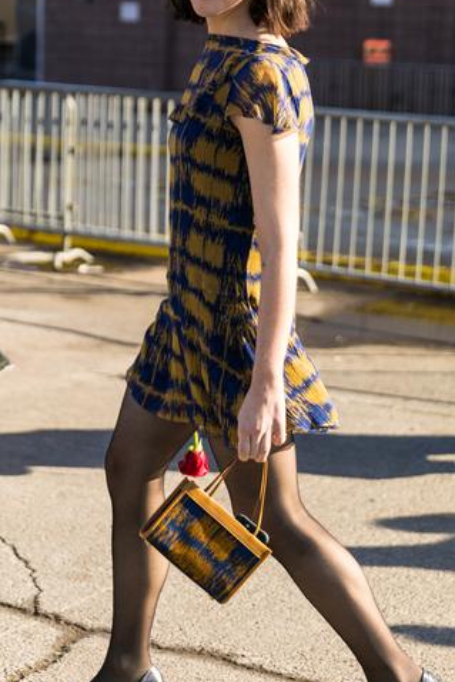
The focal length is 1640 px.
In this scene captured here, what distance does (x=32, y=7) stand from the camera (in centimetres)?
3306

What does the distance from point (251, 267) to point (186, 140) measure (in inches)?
12.1

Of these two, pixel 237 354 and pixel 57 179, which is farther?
pixel 57 179

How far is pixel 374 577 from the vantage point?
5115 mm

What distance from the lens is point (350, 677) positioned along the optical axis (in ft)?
14.1

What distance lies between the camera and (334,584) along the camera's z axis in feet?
11.9

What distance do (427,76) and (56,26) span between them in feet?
23.7

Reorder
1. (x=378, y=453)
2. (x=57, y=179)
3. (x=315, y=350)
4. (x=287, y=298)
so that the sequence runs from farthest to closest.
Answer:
(x=57, y=179) > (x=315, y=350) > (x=378, y=453) > (x=287, y=298)

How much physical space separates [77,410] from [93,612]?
8.03ft

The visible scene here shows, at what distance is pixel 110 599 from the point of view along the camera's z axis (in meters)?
4.79

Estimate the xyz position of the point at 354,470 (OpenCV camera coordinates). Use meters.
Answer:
(0.49, 0.50, 6.32)

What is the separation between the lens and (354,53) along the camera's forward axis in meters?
27.0

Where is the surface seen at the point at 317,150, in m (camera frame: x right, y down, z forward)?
(1.03, -2.18, 18.74)

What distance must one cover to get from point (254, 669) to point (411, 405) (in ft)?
10.5

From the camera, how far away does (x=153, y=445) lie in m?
3.74

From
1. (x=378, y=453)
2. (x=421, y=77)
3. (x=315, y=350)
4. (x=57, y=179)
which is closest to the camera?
(x=378, y=453)

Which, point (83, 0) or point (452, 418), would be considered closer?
point (452, 418)

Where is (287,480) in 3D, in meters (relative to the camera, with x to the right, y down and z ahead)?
(0.13, 0.31, 3.62)

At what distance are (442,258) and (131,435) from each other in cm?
786

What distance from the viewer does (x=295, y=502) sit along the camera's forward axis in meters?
3.65

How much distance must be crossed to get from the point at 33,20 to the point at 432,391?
26427 mm

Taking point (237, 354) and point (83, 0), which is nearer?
point (237, 354)

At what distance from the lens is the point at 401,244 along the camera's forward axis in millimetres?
10426
